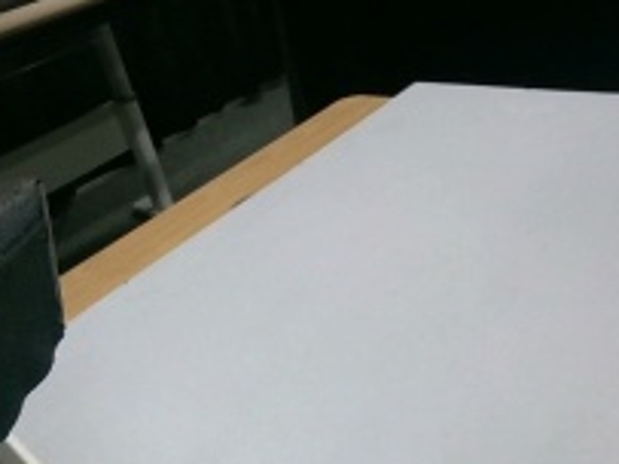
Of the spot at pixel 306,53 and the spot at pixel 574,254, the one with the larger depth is the spot at pixel 306,53.
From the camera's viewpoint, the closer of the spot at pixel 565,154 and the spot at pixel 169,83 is the spot at pixel 565,154.
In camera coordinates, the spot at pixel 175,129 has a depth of 2.56 meters.
